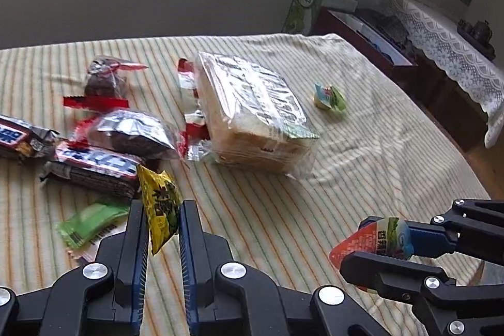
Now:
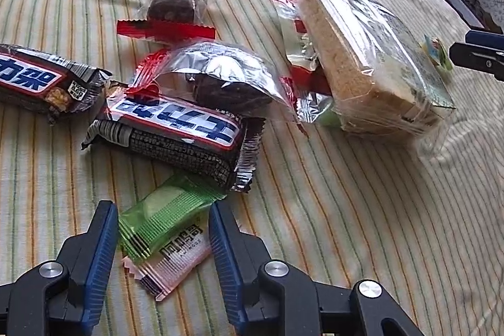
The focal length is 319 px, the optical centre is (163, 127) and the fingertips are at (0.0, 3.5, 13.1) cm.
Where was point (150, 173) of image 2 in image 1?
[84, 196]
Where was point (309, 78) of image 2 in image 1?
[200, 130]
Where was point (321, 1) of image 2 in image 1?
[207, 74]
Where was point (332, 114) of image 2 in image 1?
[212, 153]
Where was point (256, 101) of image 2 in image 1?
[153, 147]
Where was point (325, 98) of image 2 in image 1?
[209, 143]
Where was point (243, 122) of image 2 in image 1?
[146, 162]
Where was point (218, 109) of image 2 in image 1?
[127, 154]
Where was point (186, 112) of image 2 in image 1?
[106, 156]
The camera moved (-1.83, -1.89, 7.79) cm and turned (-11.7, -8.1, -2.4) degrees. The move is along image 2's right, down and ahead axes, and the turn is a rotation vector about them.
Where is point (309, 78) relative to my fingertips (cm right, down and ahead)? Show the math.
Match in image 1: (200, 130)
Lens distortion: too large to triangulate
Estimated depth: about 17.1 cm
Right of the camera: about 8.6 cm
Down from the camera: about -2.9 cm
From the fingertips = (right, down, depth) - fingertips = (8.6, -2.9, 17.1) - (0.0, 3.5, 13.1) = (8.6, -6.4, 4.0) cm
Between the fingers? no
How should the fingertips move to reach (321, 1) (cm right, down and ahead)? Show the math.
Match in image 1: (207, 74)
Lens distortion: too large to triangulate
Estimated depth: about 16.3 cm
Right of the camera: about 9.5 cm
Down from the camera: about -7.5 cm
From the fingertips = (right, down, depth) - fingertips = (9.5, -7.5, 16.3) - (0.0, 3.5, 13.1) = (9.5, -11.0, 3.2) cm
Between the fingers? no
